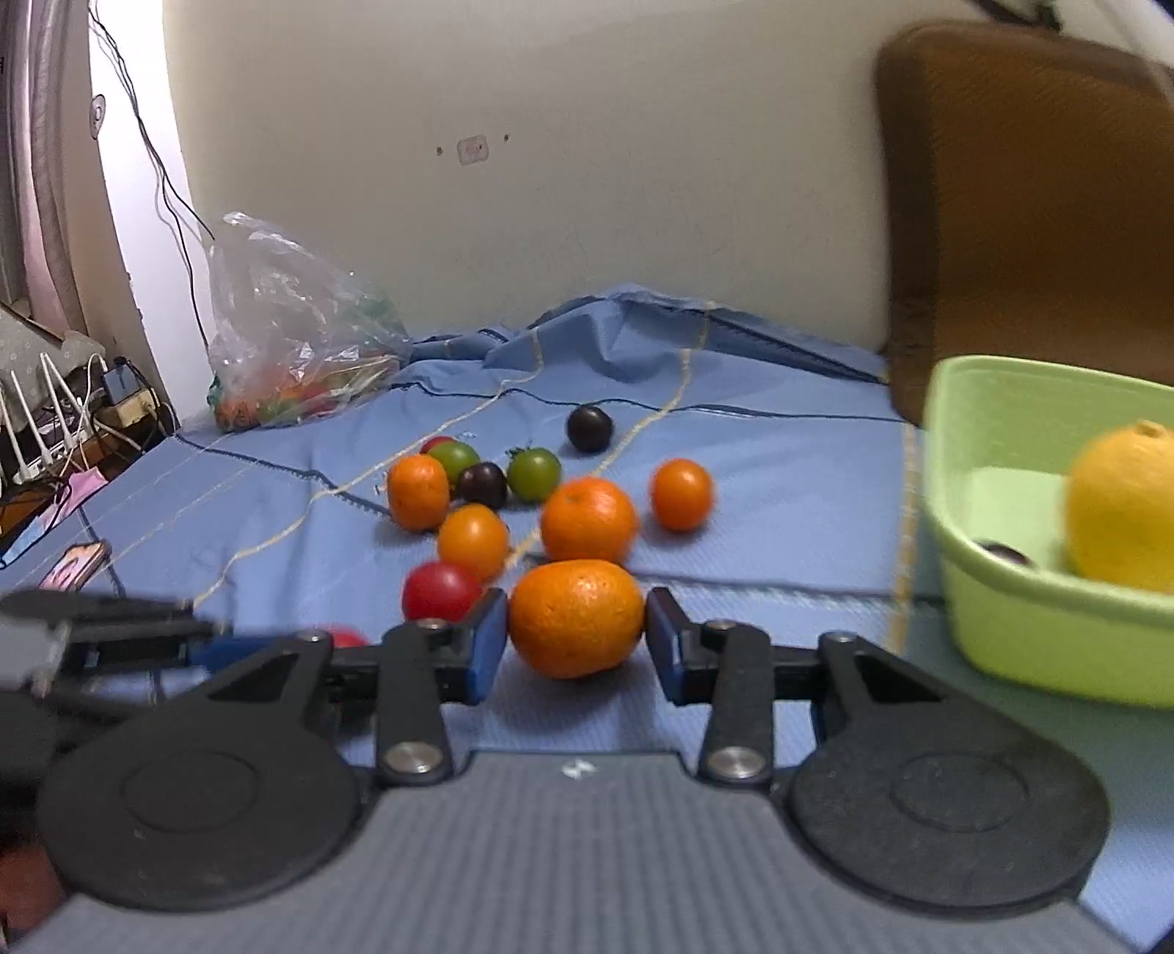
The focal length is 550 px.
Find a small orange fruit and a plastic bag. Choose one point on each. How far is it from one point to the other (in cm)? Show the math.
Small orange fruit: at (577, 614), depth: about 12.9 cm
Plastic bag: at (307, 339), depth: about 49.8 cm
Offset in the image plane: about 32.0 cm
Depth offset = 49.8 - 12.9 = 36.9 cm
Distance = sqrt(offset in the image plane^2 + depth offset^2) = sqrt(32.0^2 + 36.9^2) = 48.8 cm
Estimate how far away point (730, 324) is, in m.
0.417
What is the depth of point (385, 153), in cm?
48.5
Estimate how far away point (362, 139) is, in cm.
48.6
